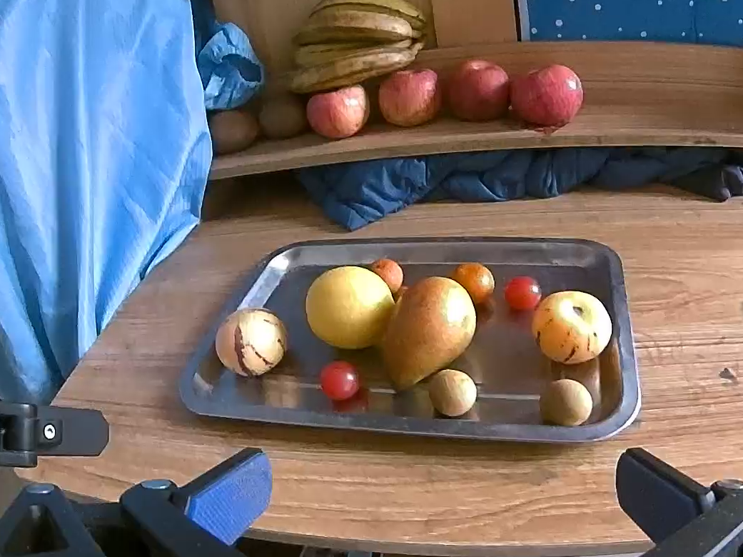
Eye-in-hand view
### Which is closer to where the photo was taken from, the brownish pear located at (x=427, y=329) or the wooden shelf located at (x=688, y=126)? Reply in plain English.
That would be the brownish pear.

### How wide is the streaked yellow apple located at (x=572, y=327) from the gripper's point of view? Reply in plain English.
The streaked yellow apple located at (x=572, y=327): about 5.0 centimetres.

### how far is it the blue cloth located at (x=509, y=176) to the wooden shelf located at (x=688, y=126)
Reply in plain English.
Approximately 18.9 centimetres.

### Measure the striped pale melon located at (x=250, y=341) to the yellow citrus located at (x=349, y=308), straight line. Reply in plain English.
Just about 7.0 centimetres.

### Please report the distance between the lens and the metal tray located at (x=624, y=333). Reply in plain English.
33.0 centimetres from the camera.

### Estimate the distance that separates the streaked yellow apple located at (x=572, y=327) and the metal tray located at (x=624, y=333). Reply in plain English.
It comes to 4.6 centimetres.

